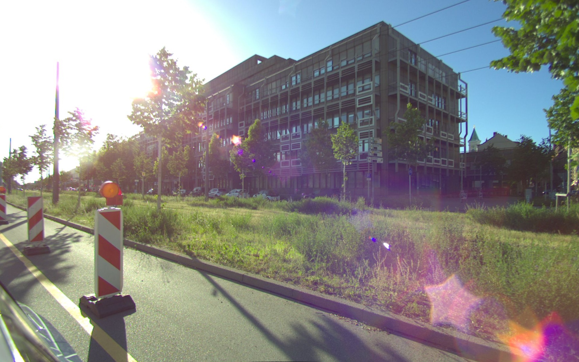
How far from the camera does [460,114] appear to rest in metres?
48.6

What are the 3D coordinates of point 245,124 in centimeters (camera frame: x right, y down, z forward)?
(-764, -1051, 5890)

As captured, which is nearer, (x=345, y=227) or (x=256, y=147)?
(x=345, y=227)

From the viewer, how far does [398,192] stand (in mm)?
37645

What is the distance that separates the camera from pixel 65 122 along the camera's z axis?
616 inches

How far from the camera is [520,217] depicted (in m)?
10.9

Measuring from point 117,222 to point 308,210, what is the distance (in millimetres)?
10732

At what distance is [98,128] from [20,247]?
11100 mm

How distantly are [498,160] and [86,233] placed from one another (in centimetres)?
5561

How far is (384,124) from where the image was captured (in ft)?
119

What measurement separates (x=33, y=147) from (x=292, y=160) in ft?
116

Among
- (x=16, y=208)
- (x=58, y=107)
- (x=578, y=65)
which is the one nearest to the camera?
(x=578, y=65)

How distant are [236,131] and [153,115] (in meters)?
48.6

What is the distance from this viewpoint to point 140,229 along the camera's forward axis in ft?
27.9

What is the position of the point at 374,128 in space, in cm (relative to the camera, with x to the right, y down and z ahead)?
(1059, -597, 3556)

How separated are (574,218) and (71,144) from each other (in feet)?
72.1

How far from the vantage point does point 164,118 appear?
9.86 m

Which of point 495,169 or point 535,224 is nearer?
point 535,224

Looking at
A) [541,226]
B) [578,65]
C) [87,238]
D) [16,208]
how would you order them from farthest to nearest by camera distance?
1. [16,208]
2. [541,226]
3. [87,238]
4. [578,65]

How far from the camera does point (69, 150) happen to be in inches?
630

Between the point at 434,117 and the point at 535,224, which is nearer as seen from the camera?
the point at 535,224

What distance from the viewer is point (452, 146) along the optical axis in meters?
46.9

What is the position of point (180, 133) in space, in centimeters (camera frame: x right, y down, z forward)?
(-375, -163, 1080)
